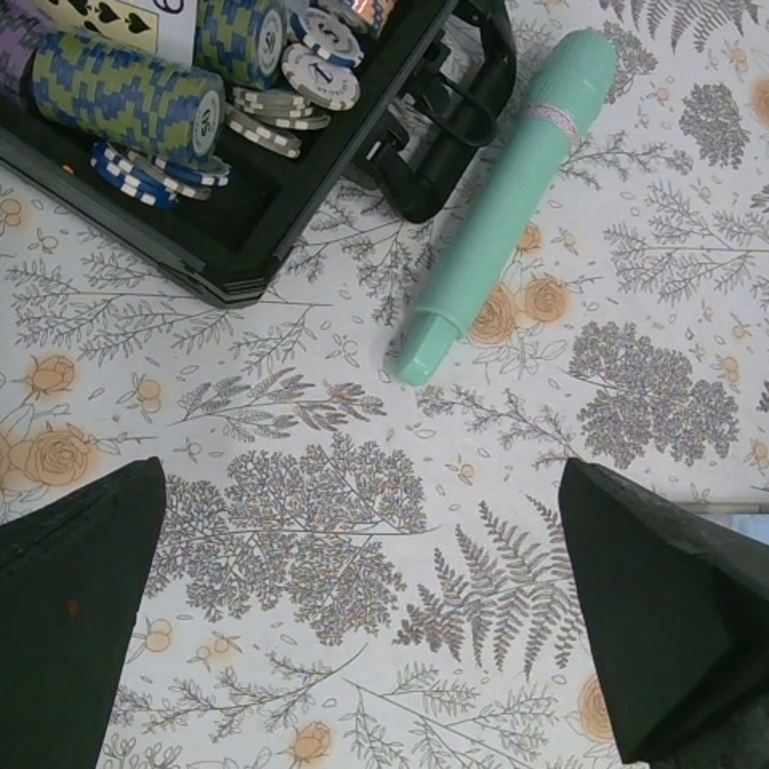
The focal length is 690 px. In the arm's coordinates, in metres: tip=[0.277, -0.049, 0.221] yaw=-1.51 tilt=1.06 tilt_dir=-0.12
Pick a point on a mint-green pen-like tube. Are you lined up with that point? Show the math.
Mint-green pen-like tube: pixel (569, 88)
Where the gripper would land if it went straight down: (245, 492)
Gap right in the image ≈ 0.170 m
Gap up in the image ≈ 0.228 m
Image right, in the arm's axes = (cos(yaw), sin(yaw)) = (cos(-1.51), sin(-1.51)) = (0.061, -0.998)
Image up, in the arm's axes = (-sin(yaw), cos(yaw)) = (0.998, 0.061)
Move = gap right × image right + gap up × image up = 0.170 × (0.061, -0.998) + 0.228 × (0.998, 0.061) = (0.238, -0.156) m
Target = tip + move = (0.277, -0.049) + (0.238, -0.156) = (0.515, -0.205) m
Distance to move = √(0.238² + (-0.156)²) = 0.285 m
Lined up (within 0.02 m)? 0.285 ≥ 0.02, so no
